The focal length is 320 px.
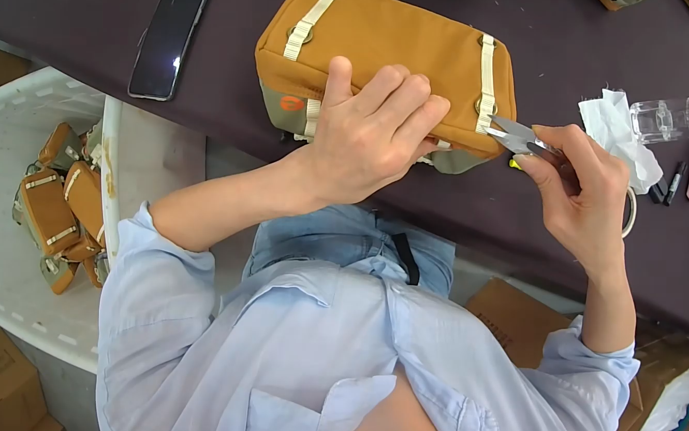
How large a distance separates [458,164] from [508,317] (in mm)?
870

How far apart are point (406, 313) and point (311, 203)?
0.416ft

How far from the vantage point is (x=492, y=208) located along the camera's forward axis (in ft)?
1.22

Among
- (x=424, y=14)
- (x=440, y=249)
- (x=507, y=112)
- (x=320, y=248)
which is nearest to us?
(x=507, y=112)

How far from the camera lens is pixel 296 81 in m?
0.21

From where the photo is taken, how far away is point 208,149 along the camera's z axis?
41.39 inches

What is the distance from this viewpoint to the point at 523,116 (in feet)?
1.18

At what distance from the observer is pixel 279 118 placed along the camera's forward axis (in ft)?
0.89

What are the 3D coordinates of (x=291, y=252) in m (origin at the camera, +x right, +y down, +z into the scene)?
(-0.083, 0.058, 0.489)

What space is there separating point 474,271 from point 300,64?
1.17 meters

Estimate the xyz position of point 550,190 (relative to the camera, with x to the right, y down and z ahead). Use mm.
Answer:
(150, -16, 198)

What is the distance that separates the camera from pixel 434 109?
202 millimetres

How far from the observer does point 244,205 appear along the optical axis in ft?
0.88

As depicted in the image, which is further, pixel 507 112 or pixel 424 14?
pixel 424 14

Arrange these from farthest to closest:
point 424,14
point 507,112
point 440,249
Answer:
point 440,249 > point 424,14 > point 507,112

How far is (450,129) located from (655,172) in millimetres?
435

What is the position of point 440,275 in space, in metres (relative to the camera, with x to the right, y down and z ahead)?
(0.174, 0.112, 0.564)

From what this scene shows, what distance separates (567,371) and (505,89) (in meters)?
0.31

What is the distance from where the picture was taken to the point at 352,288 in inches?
10.91

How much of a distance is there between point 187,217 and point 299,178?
11.9 cm

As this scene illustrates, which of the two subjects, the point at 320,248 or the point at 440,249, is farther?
the point at 440,249

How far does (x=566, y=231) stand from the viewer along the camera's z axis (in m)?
0.19
